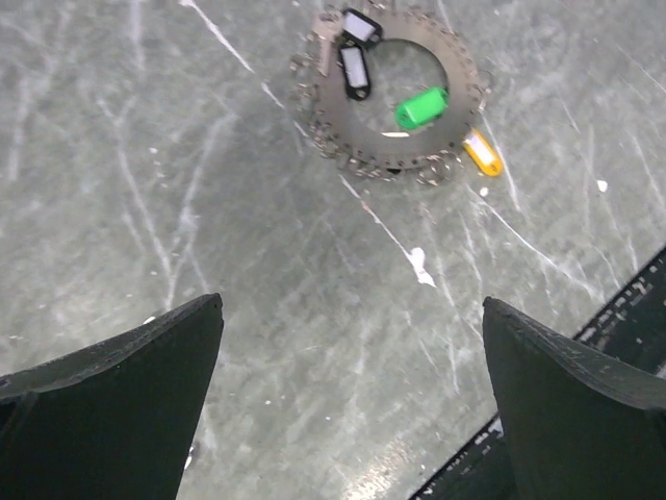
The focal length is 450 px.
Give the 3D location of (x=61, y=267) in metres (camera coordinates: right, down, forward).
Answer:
(-0.195, 0.013, 0.339)

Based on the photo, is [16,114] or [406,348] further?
[16,114]

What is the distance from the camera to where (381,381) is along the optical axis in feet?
1.082

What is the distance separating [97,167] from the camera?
0.354 meters

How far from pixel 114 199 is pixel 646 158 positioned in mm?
441

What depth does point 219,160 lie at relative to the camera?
35.8 centimetres

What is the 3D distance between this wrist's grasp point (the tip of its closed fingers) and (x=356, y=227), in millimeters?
206

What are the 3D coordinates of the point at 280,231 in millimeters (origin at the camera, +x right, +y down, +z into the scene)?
(-39, -14, 349)

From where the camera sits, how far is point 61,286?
13.23 inches

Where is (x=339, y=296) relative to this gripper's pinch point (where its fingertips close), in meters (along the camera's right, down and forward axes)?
(0.000, 0.017, 0.192)

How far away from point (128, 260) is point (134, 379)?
0.876ft

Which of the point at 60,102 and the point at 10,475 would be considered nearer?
the point at 10,475

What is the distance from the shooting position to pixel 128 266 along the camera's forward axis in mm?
340

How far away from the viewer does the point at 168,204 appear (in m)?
0.350

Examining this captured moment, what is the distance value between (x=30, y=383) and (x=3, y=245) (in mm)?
317

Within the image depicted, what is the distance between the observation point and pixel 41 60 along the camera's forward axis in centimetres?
36.9

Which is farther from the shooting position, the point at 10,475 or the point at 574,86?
the point at 574,86

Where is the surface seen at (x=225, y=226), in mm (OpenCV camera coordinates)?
(-81, -18, 348)

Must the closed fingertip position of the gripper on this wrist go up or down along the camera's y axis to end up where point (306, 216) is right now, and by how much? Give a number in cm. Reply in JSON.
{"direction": "up", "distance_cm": 4.5}

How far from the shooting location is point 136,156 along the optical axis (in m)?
0.357

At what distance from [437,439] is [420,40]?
32.6cm

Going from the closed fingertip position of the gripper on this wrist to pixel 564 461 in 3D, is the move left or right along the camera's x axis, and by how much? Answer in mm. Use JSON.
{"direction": "right", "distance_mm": 39}

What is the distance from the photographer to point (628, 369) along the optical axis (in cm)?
8.3

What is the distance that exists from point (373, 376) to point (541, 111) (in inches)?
10.46

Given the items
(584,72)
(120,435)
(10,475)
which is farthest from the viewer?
(584,72)

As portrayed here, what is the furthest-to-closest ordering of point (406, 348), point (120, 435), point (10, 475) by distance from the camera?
point (406, 348) → point (120, 435) → point (10, 475)

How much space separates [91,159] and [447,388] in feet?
1.051
